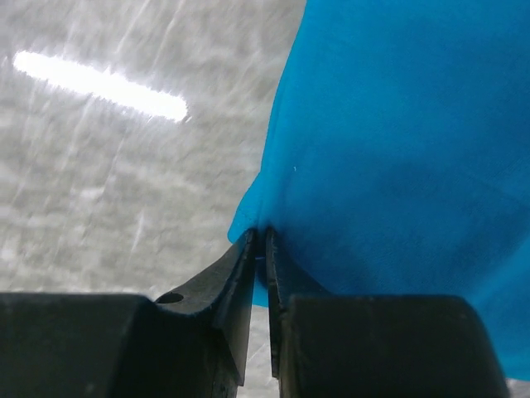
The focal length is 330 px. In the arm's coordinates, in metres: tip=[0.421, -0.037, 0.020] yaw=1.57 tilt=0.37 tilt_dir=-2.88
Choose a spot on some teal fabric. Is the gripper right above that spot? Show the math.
Teal fabric: pixel (391, 186)
Going straight down, the gripper lands at: (259, 237)
Error right in the image ≈ 0.053 m
Error up in the image ≈ 0.030 m
Image right, in the arm's axes = (cos(yaw), sin(yaw)) = (cos(1.57), sin(1.57)) = (0.001, 1.000)
Image up, in the arm's axes = (-sin(yaw), cos(yaw)) = (-1.000, 0.001)
Move = error right × image right + error up × image up = 0.053 × (0.001, 1.000) + 0.030 × (-1.000, 0.001) = (-0.030, 0.053) m
Goal = tip + move = (0.421, -0.037) + (-0.030, 0.053) = (0.391, 0.016) m
Distance to move = √((-0.030)² + 0.053²) = 0.061 m
Lined up (within 0.02 m)? 0.061 ≥ 0.02, so no
